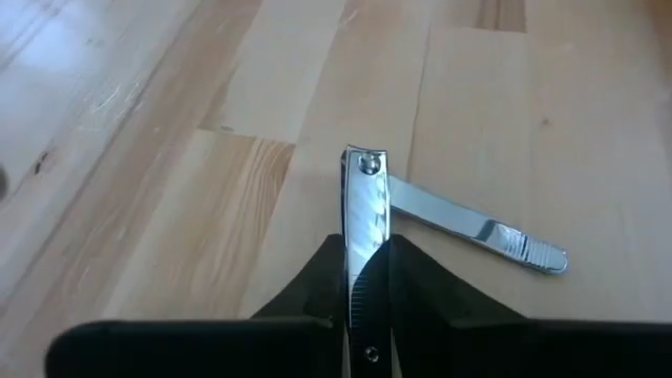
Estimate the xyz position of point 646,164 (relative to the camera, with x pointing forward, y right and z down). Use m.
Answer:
(0.111, 0.102, -0.009)

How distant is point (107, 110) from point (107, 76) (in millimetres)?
20

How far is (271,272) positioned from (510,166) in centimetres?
8.5

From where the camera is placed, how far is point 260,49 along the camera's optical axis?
0.478 ft

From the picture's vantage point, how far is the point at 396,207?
0.107 metres

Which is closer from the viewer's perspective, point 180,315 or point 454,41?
point 180,315

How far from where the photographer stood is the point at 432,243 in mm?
104

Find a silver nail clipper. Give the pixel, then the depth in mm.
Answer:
(365,204), 98 mm

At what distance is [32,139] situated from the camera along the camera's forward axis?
0.130 metres

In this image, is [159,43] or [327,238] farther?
[159,43]

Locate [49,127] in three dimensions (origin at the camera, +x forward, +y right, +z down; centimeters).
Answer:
(13.3, -11.4, -2.6)

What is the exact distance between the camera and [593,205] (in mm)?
106

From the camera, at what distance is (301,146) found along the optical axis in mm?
122

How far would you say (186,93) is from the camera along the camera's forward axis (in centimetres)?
13.7

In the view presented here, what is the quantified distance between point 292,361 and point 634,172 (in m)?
0.129

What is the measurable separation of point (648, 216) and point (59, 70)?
0.230 metres

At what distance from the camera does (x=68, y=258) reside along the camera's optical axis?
0.108 m

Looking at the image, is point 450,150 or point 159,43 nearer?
point 450,150
